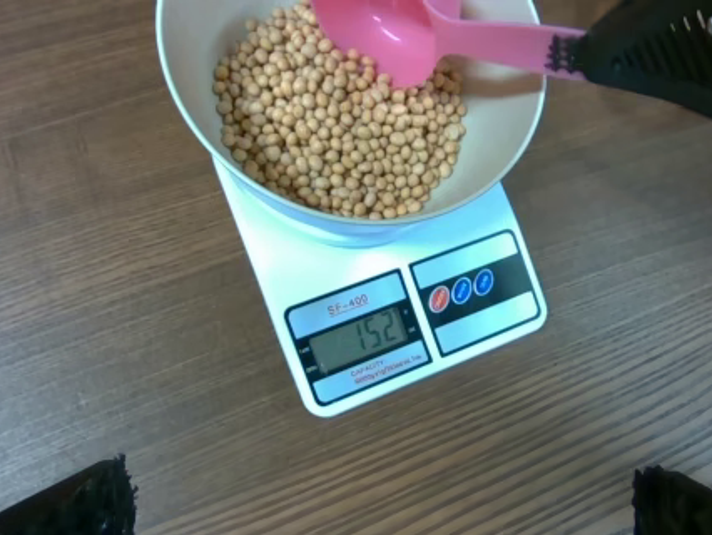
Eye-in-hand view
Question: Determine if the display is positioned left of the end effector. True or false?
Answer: True

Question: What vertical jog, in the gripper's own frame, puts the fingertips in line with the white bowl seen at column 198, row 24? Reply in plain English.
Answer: Offset is 0.078 m up.

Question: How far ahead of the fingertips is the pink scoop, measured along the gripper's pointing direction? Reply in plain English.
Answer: Still 0.229 m.

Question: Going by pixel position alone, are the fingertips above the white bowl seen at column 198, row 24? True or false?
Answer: False.

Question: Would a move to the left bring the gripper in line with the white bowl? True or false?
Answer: True

